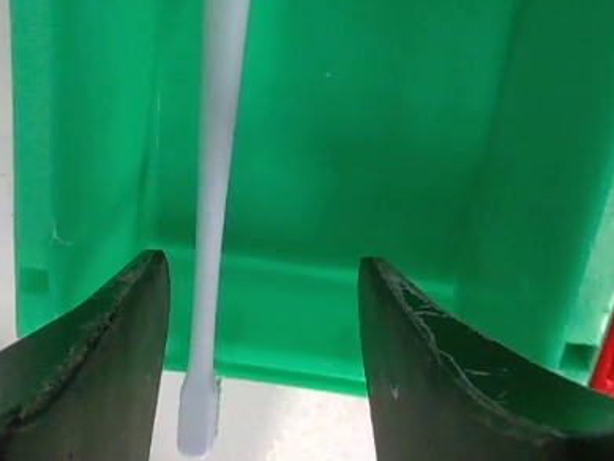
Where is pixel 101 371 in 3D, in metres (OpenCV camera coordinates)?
(-0.028, 0.019, 0.091)

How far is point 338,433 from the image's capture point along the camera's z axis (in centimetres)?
25.6

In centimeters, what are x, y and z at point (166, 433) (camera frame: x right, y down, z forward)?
(-5.4, 7.7, 26.0)

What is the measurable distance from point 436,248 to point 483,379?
0.138m

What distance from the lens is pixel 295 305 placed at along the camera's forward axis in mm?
207

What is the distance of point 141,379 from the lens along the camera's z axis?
117 millimetres

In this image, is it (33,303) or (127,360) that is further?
(33,303)

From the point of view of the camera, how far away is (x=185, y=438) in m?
0.187

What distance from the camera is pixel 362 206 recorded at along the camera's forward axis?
0.213m

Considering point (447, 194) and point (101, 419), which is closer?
point (101, 419)

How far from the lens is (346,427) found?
0.835ft

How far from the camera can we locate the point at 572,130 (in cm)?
14.1

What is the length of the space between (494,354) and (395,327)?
18 millimetres

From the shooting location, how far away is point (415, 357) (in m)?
0.093

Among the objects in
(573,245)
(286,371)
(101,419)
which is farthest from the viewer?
(286,371)

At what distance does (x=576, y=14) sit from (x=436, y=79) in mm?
54

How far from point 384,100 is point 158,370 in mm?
106

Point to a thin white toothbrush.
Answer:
[226, 76]
